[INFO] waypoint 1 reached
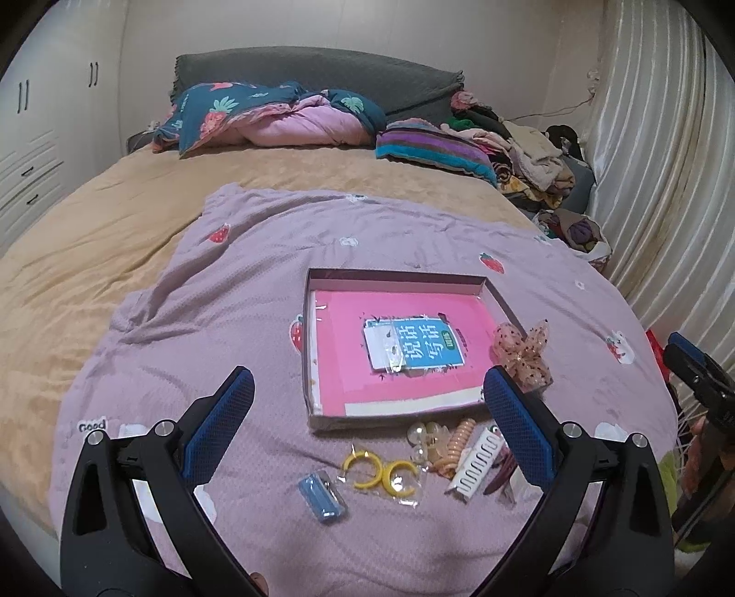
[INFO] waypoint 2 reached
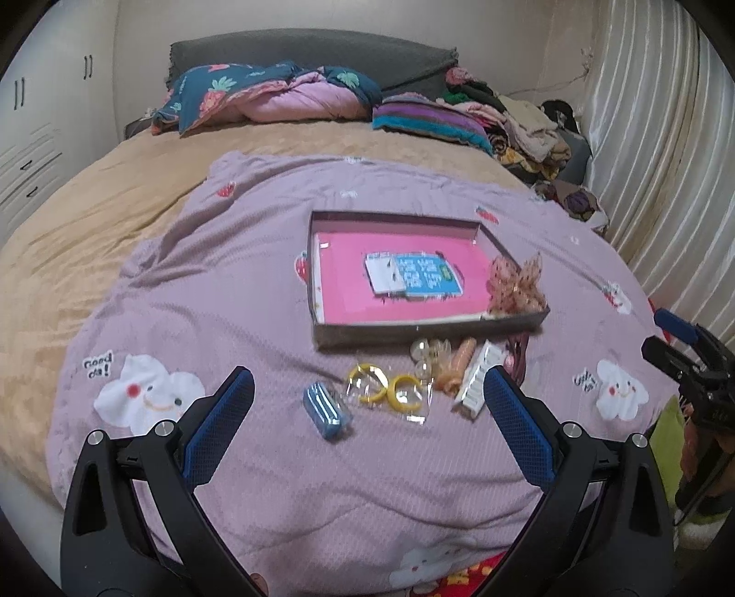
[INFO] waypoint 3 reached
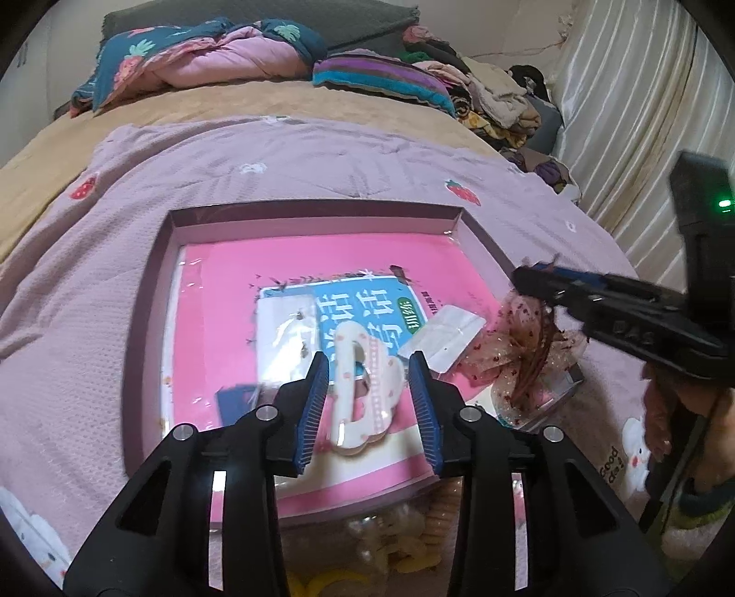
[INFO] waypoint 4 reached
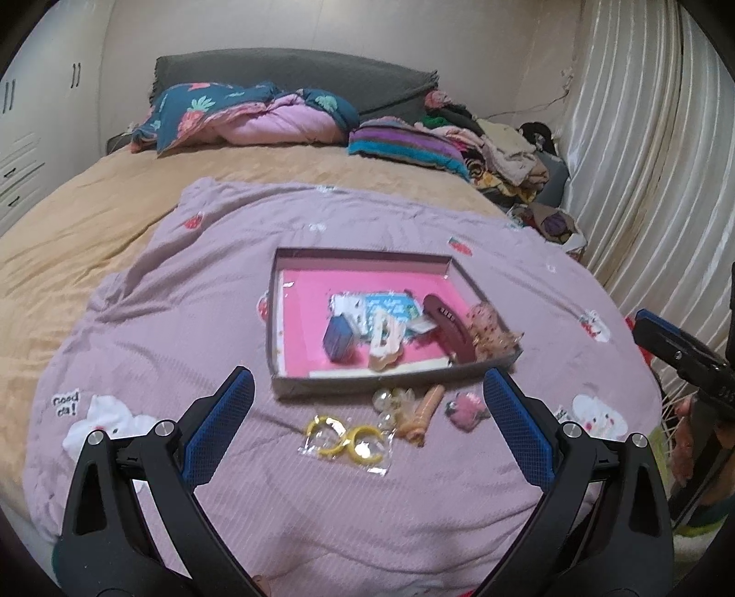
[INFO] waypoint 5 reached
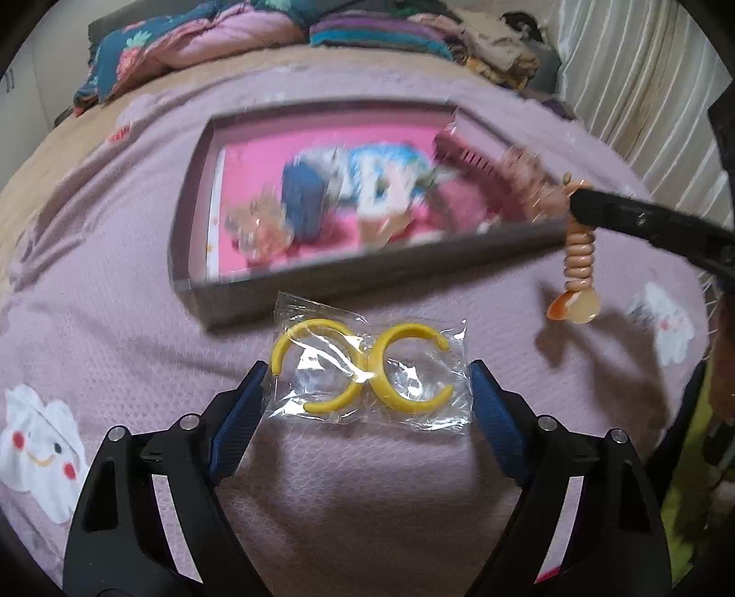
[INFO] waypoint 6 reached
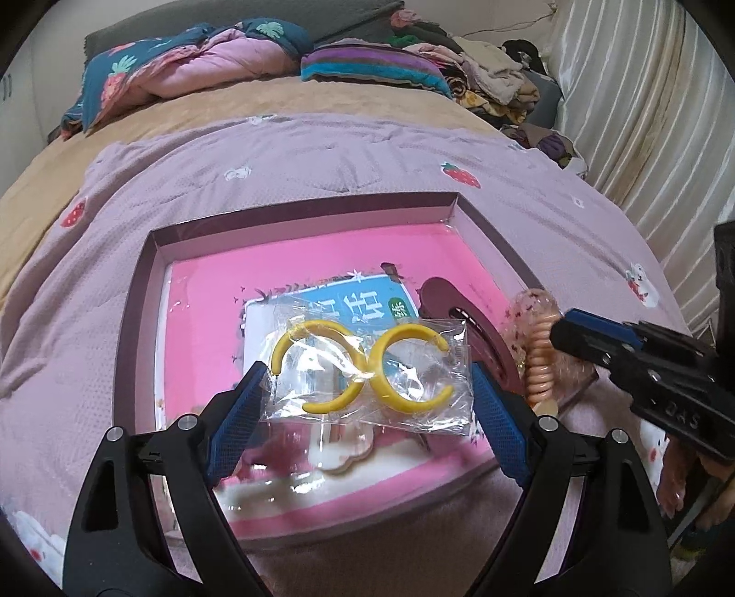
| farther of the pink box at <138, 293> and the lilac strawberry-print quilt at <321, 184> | the lilac strawberry-print quilt |
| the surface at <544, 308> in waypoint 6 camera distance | 17.5 cm |
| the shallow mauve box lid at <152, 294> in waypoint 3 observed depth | 15.3 cm |
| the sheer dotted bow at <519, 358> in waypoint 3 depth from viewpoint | 18.1 cm |
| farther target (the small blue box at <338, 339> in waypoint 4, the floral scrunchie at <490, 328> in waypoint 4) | the floral scrunchie |
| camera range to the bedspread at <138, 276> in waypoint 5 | 14.3 cm |
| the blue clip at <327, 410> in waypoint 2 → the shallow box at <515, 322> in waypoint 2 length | 24.1 cm |
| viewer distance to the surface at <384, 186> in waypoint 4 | 86.1 cm |
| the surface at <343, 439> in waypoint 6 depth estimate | 12.4 cm |
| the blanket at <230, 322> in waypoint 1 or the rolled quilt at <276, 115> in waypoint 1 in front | the blanket |
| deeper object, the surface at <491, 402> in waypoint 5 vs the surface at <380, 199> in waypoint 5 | the surface at <380, 199> in waypoint 5 |
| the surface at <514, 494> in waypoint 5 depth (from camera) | 9.8 cm |
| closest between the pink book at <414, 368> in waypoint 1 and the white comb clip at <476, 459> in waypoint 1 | the white comb clip |
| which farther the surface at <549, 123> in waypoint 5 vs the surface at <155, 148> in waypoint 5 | the surface at <549, 123> in waypoint 5 |
